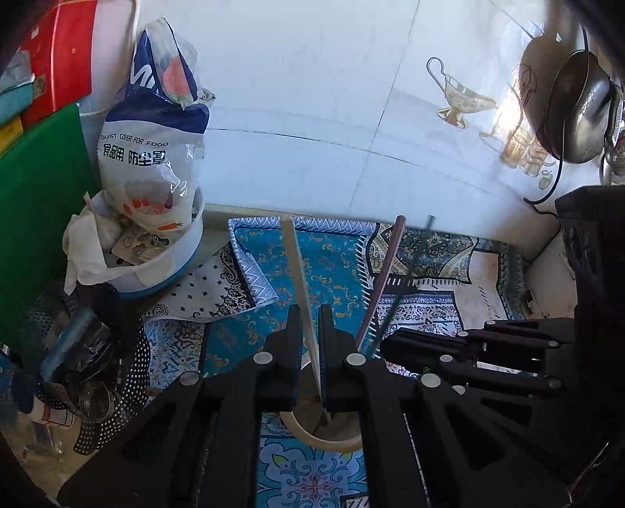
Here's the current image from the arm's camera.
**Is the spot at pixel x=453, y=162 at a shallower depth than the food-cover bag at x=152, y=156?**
no

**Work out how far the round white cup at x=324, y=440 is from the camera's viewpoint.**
0.143 metres

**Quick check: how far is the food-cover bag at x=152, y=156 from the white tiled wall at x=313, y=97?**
0.191 metres

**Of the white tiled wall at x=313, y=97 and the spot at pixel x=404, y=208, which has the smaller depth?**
the white tiled wall at x=313, y=97

